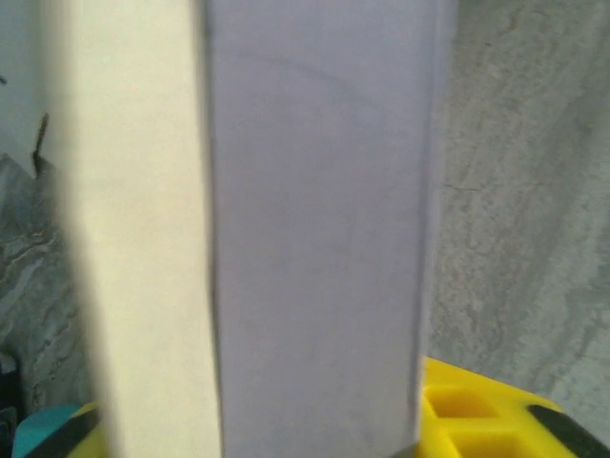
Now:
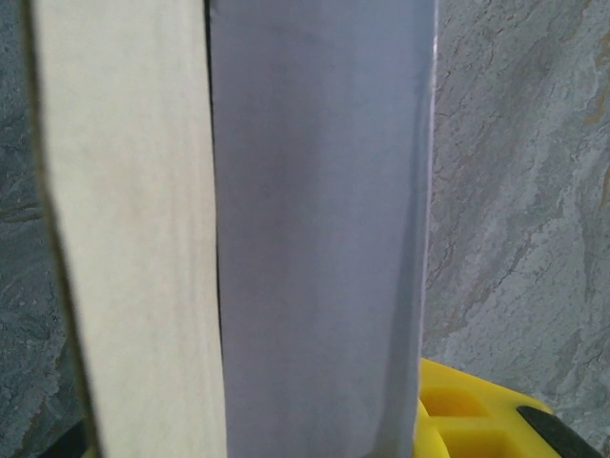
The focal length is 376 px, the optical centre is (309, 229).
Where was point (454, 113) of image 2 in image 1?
[485, 186]
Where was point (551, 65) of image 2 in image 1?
[594, 123]
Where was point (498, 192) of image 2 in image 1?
[549, 265]
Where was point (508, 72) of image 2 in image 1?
[541, 137]
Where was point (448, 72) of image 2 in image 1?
[473, 148]
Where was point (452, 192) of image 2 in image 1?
[493, 268]
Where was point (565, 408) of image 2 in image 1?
out of view
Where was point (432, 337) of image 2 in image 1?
hidden
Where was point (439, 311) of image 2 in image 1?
hidden
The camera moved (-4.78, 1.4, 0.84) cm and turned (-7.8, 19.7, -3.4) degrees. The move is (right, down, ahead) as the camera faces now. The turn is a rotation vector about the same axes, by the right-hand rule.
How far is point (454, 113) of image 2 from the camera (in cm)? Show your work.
Match in image 1: (485, 186)
Lens distortion: small
Without the rotation = (485, 186) rotated by (7.8, -19.7, 3.4) degrees = (350, 145)
Disparity in x = 350 - 454 = -104 px
Pixels from centre = 350 - 309 = 41 px
Depth = (focal length * move right - pixels from centre * move ahead) / disparity = (376 * (-4.78) - 41 * 0.84) / (-104) = (-1797.28 - 34.44) / (-104) = -1831.72 / (-104) = 17.6 cm
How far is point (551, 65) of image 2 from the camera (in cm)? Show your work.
Match in image 1: (594, 123)
Lens distortion: small
Without the rotation = (594, 123) rotated by (7.8, -19.7, 3.4) degrees = (440, 100)
Disparity in x = 440 - 551 = -111 px
Pixels from centre = 440 - 309 = 131 px
Depth = (focal length * move right - pixels from centre * move ahead) / disparity = (376 * (-4.78) - 131 * 0.84) / (-111) = (-1797.28 - 110.04) / (-111) = -1907.32 / (-111) = 17.2 cm
